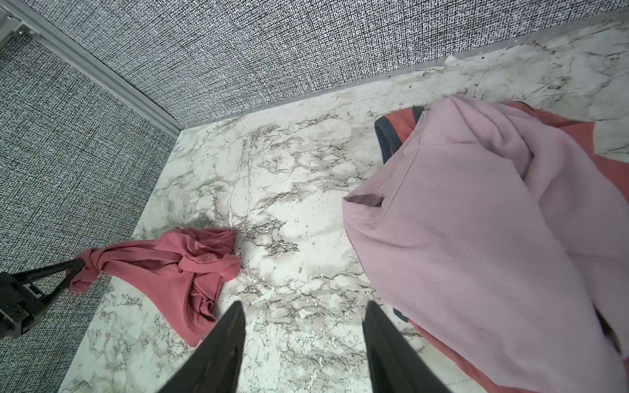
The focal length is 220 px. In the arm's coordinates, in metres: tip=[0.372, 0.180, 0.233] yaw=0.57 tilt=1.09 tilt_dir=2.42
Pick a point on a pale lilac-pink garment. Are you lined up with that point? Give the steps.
Pale lilac-pink garment: at (488, 221)
Going straight down, the gripper lands at: (389, 326)
Error right in the image: about 0.109 m
Error up in the image: about 0.069 m
Image right, in the arm's axes = (cos(yaw), sin(yaw)) = (cos(0.57), sin(0.57)) = (0.842, 0.540)
Image up, in the arm's axes = (-sin(yaw), cos(yaw)) = (-0.540, 0.842)
Move = error right * image right + error up * image up = 0.109 * (0.842, 0.540) + 0.069 * (-0.540, 0.842) = (0.055, 0.117) m
New position = tip + move = (0.372, 0.180) + (0.055, 0.117) = (0.427, 0.297) m
Distance to move = sqrt(0.055^2 + 0.117^2) = 0.129 m
Lined up (within 0.02 m)? 0.129 >= 0.02, so no
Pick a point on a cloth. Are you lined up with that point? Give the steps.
Cloth: at (180, 266)
Going straight down, the gripper lands at: (389, 326)
Error right in the image: about -0.323 m
Error up in the image: about 0.089 m
Image right, in the arm's axes = (cos(yaw), sin(yaw)) = (cos(0.57), sin(0.57)) = (0.842, 0.540)
Image up, in the arm's axes = (-sin(yaw), cos(yaw)) = (-0.540, 0.842)
Move = error right * image right + error up * image up = -0.323 * (0.842, 0.540) + 0.089 * (-0.540, 0.842) = (-0.320, -0.099) m
New position = tip + move = (0.372, 0.180) + (-0.320, -0.099) = (0.052, 0.081) m
Distance to move = sqrt((-0.320)^2 + (-0.099)^2) = 0.335 m
Lined up (within 0.02 m)? 0.335 >= 0.02, so no
